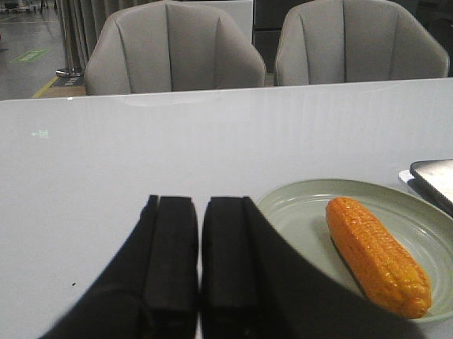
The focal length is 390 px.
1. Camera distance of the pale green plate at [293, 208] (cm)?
~42.1 cm
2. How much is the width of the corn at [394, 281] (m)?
~0.045 m
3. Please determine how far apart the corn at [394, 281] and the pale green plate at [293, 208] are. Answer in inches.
~5.6 in
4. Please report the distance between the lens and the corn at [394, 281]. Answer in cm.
~28.9 cm
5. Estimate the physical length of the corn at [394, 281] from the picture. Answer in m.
~0.118 m
